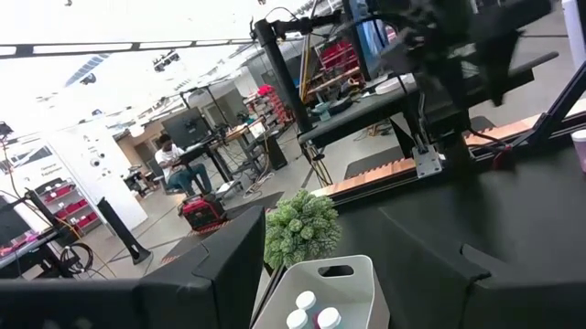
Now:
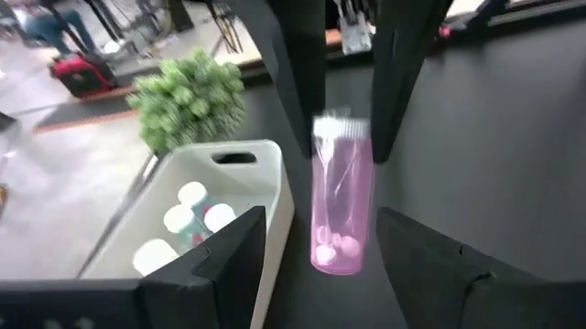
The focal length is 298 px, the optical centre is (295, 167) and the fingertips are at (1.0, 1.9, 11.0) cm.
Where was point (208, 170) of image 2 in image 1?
[316, 282]
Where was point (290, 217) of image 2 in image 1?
[387, 322]
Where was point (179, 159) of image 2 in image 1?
[292, 272]
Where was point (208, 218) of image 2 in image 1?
[320, 320]
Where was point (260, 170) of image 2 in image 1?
[357, 280]
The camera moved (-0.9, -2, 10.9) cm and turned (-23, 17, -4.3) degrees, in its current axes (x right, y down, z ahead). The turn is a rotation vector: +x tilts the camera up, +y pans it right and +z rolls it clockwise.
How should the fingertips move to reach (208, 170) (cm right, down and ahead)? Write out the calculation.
In image 1: (316, 282)
Lens distortion: small
Corrected for the turn = (316, 282) rotated by (23, -17, 4.3) degrees = (223, 156)
Parallax in x = 223 - 208 = 15 px
Pixels from centre = 223 - 295 = -72 px
Depth = (focal length · move right - pixels from centre · move ahead) / parallax = (298 · (-0.9) - (-72) · 10.9) / 15 = (-268.2 - (-784.8)) / 15 = 516.6 / 15 = 34.4 cm
Right of the camera = (x - centre x) · depth / focal length = (208 - 295) · 34.4 / 298 = -10.0 cm
Down from the camera = (y - centre y) · depth / focal length = (170 - 167) · 34.4 / 298 = 0.3 cm
From the fingertips = (right, down, depth) - fingertips = (-10.0, 0.3, 34.4) - (1.0, 1.9, 11.0) = (-11.0, -1.6, 23.4) cm
Would closing now pinch that exact spot? no
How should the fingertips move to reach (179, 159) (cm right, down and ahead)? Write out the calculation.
In image 1: (292, 272)
Lens distortion: small, but the shift is too small to rely on once the turn is undone
Depth by eye ≈ 33.2 cm
Right of the camera ≈ -13.1 cm
Down from the camera ≈ -0.9 cm
From the fingertips = (right, down, depth) - fingertips = (-13.1, -0.9, 33.2) - (1.0, 1.9, 11.0) = (-14.1, -2.8, 22.2) cm
Would closing now pinch that exact spot? no
